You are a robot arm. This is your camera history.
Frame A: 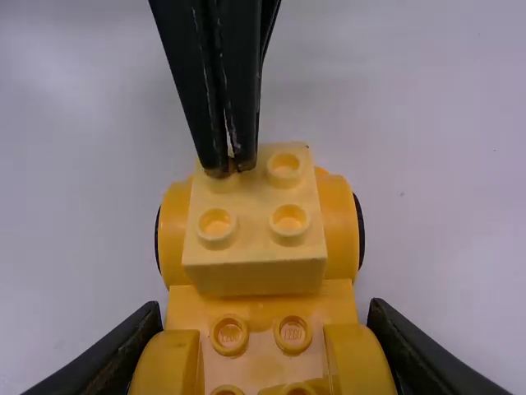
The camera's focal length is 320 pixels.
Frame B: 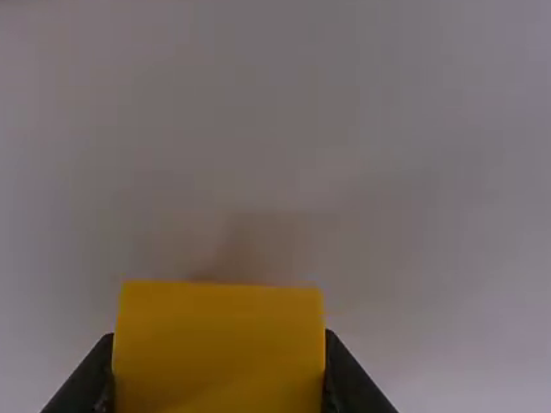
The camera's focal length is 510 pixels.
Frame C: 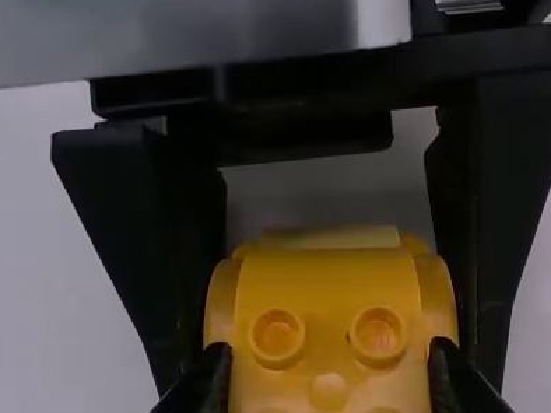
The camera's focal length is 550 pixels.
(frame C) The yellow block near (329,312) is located 1.1cm from the end effector's fingertips.
